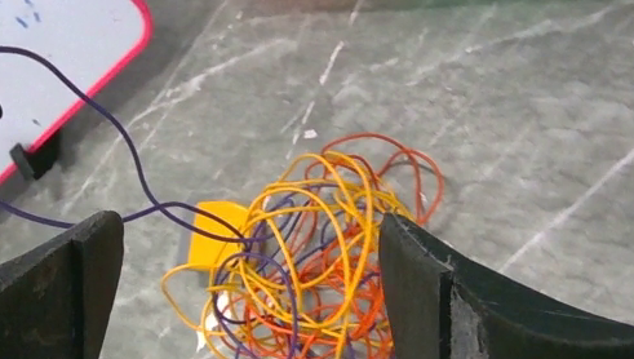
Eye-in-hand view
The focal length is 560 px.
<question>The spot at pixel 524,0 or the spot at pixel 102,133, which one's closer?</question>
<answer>spot at pixel 524,0</answer>
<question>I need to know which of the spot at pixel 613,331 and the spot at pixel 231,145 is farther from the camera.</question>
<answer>spot at pixel 231,145</answer>
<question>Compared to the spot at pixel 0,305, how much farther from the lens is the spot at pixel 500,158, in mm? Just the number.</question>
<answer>207</answer>
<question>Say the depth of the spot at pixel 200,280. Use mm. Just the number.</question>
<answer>364</answer>
